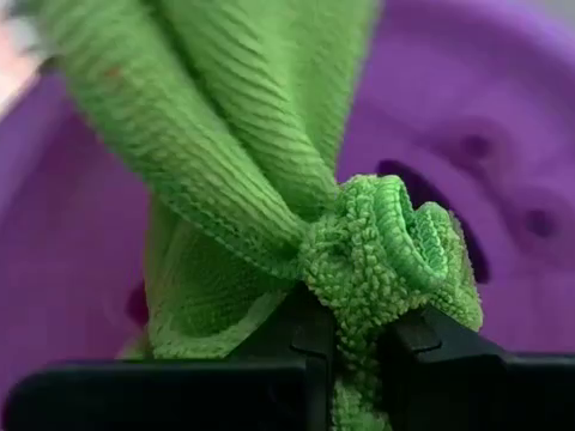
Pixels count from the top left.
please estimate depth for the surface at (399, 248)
76 mm.
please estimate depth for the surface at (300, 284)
86 mm.
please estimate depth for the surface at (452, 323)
66 mm.
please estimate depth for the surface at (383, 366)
73 mm.
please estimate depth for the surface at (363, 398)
78 mm.
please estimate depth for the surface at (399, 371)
63 mm.
